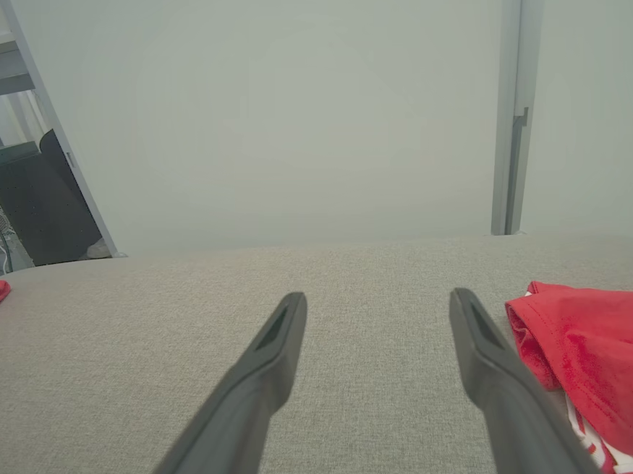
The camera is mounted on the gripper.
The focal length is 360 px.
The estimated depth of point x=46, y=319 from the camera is 442 mm.
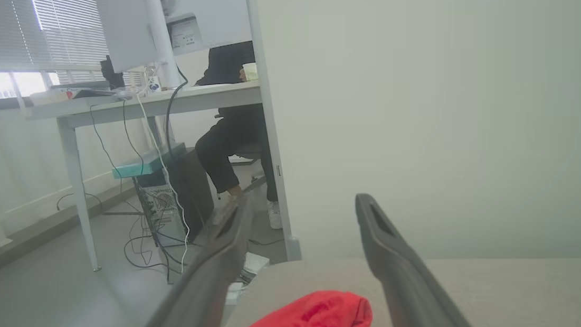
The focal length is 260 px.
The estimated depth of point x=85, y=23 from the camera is 1852 mm.
